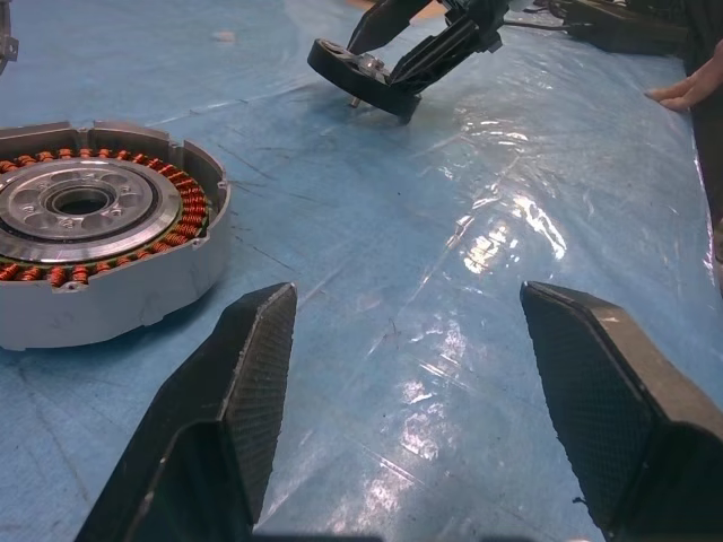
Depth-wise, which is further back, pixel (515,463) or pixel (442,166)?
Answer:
Pixel (442,166)
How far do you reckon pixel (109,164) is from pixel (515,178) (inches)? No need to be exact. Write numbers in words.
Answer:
Eight inches
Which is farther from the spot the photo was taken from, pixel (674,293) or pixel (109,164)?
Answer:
Pixel (674,293)
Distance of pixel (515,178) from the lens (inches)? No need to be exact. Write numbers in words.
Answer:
Eleven inches
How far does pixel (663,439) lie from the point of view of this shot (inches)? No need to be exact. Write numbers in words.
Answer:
Two inches
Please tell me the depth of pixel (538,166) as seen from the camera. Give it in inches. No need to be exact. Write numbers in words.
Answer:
Eleven inches
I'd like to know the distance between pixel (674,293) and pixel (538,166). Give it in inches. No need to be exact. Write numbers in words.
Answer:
Five inches
